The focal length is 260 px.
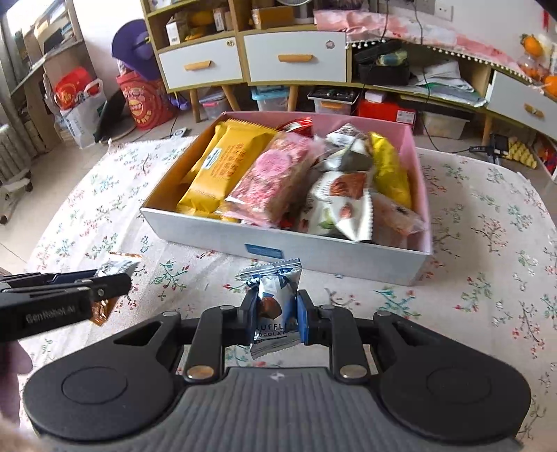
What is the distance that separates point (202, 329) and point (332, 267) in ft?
0.453

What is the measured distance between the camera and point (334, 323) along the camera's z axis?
83 mm

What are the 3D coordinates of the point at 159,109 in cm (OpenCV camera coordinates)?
(-59.4, -64.8, 111.6)

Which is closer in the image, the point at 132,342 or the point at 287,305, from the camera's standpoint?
the point at 132,342

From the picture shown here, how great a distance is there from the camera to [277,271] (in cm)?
13.6

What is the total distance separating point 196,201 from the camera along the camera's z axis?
0.224m

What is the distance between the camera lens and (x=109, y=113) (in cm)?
110.1

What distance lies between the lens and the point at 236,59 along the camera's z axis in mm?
799

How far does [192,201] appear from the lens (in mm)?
228

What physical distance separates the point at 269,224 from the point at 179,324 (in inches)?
4.60

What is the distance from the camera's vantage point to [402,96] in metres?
0.757

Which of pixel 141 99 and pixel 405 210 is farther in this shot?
pixel 141 99

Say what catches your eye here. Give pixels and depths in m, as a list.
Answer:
- pink packet (275, 177): 0.191 m
- snack box (313, 250): 0.188 m

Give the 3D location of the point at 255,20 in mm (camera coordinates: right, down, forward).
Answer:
(-72, -762, 676)

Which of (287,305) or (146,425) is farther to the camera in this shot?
(287,305)

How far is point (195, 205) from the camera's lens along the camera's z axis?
0.229 meters

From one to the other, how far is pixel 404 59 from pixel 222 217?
847mm

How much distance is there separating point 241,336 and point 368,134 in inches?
9.58
